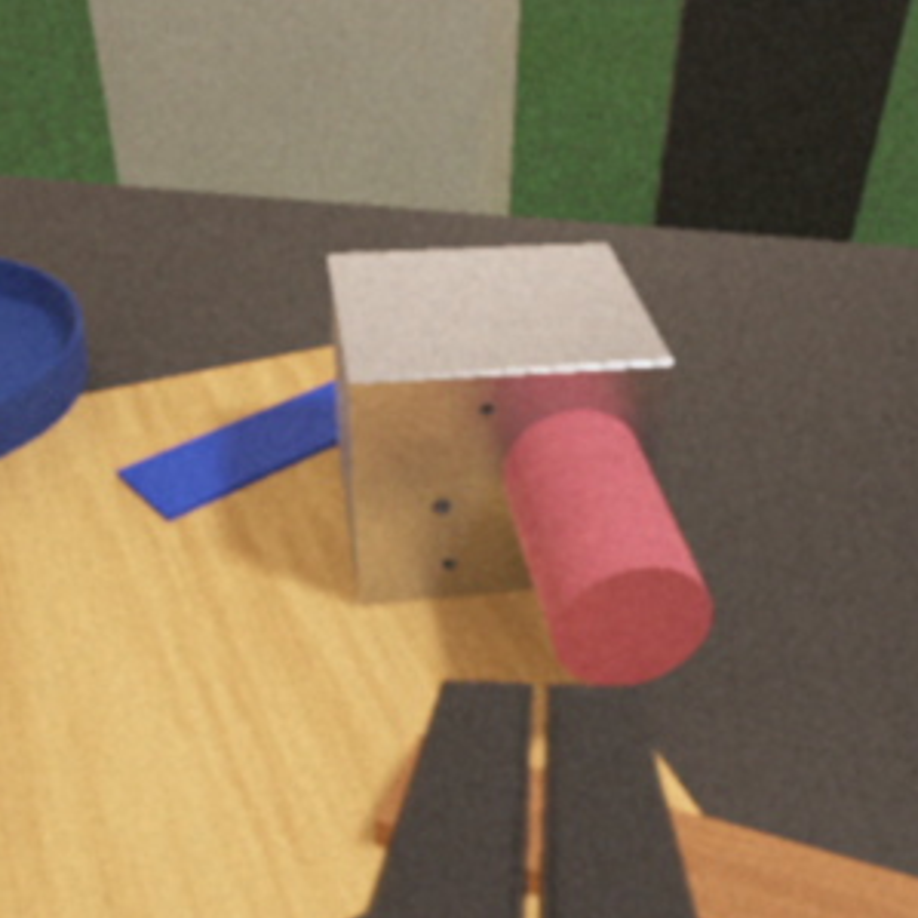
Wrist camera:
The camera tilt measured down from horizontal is 36 deg.
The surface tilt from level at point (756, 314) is 0 deg.
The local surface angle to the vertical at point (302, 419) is 90 deg.
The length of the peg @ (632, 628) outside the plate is 64 mm.
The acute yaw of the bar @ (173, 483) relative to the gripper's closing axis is 46 deg.
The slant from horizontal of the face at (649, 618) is 90 deg.
